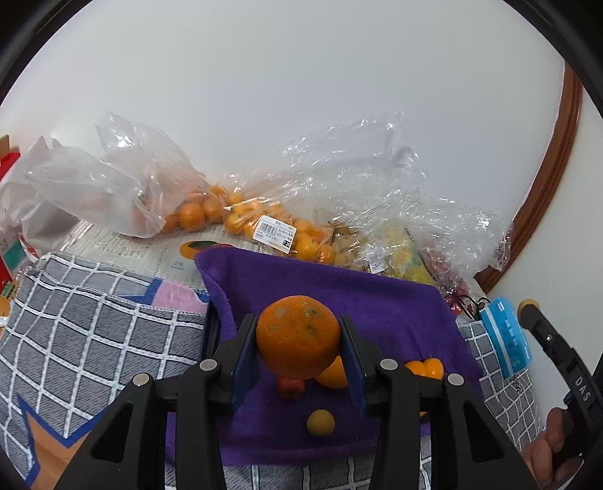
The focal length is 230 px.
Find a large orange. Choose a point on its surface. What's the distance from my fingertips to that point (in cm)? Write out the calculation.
Where the fingertips would meet: at (297, 322), depth ≈ 13.1 cm
Large orange: at (298, 330), depth ≈ 9.6 cm
Forward = object depth - fingertip depth = 9.6 - 13.1 = -3.5 cm
Right of the fingertips ≈ 0.0 cm
Down from the fingertips ≈ -0.5 cm
Straight-line distance = √(forward² + right² + down²) = √((-3.5)² + 0.0² + (-0.5)²) = 3.5 cm
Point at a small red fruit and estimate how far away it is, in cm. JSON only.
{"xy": [290, 388], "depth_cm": 17.2}
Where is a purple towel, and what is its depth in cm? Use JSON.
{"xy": [407, 319], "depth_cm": 30.3}
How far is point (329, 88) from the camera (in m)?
0.272
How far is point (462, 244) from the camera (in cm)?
30.8
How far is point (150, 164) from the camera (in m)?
0.167
